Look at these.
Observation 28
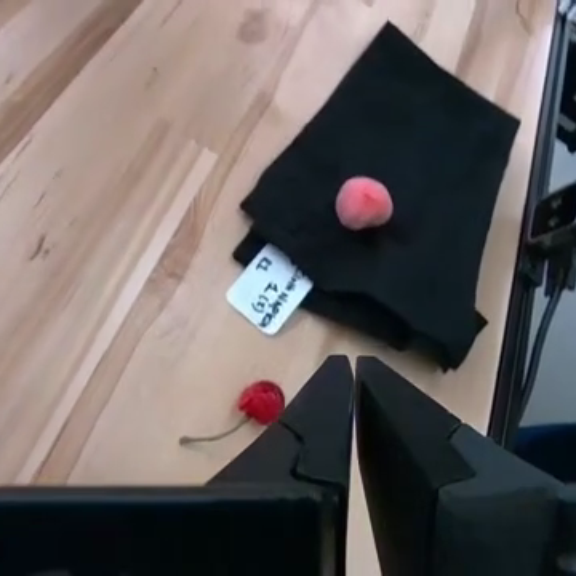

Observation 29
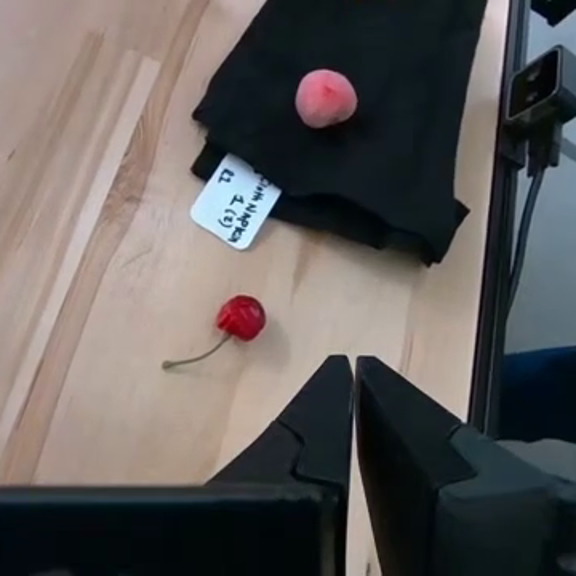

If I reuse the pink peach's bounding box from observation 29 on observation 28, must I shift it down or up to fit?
down
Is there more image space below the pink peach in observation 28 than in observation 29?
no
